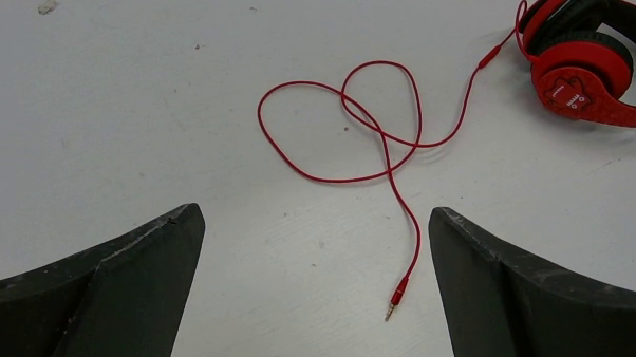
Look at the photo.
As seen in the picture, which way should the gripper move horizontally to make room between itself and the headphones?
left

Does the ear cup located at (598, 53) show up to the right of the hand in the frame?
yes

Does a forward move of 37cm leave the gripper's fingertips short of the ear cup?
no

